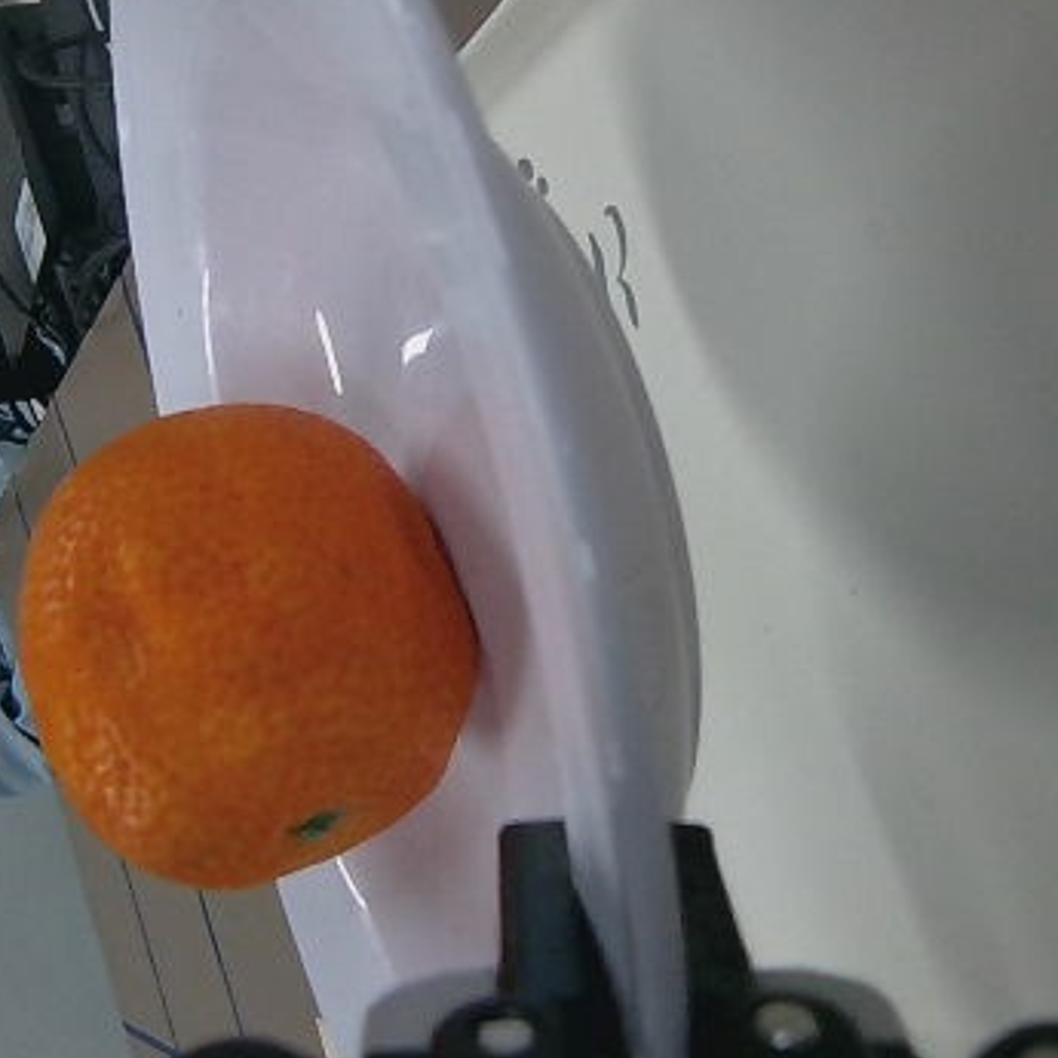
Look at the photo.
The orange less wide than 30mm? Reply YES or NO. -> NO
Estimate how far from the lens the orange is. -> The camera is separated from the orange by 173mm.
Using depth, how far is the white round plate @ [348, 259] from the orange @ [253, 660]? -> The direct distance between the white round plate @ [348, 259] and the orange @ [253, 660] works out to 77mm.
